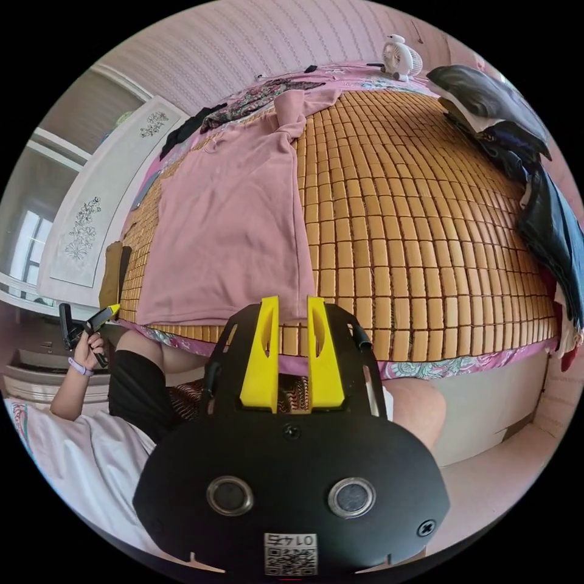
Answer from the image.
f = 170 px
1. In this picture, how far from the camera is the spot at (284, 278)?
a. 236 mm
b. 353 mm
a
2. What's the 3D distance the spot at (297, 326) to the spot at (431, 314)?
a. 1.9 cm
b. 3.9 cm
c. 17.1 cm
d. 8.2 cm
c
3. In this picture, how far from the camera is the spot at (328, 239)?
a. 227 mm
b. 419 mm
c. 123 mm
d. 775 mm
a
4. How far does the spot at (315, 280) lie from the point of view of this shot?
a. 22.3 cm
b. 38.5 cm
a
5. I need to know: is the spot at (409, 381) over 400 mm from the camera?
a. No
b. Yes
a
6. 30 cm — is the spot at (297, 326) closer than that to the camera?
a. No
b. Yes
b
